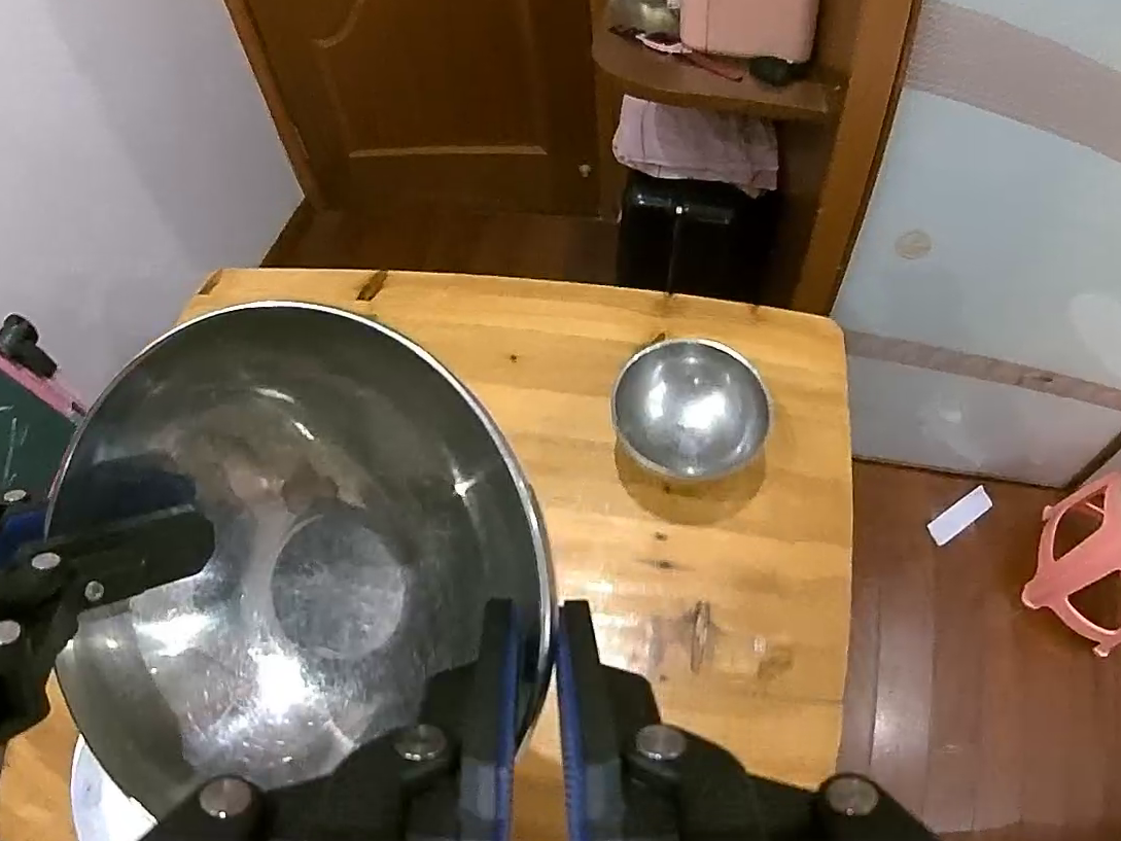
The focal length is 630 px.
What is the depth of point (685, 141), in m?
0.91
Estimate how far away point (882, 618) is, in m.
0.96
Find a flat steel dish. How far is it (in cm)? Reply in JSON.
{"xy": [105, 806], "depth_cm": 32.7}
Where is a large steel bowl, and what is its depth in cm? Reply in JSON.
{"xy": [306, 549], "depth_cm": 14.8}
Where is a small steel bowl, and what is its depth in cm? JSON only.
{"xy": [692, 410], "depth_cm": 42.1}
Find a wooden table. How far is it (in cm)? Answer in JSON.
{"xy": [738, 600], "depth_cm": 38.5}
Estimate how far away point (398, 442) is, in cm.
13.3
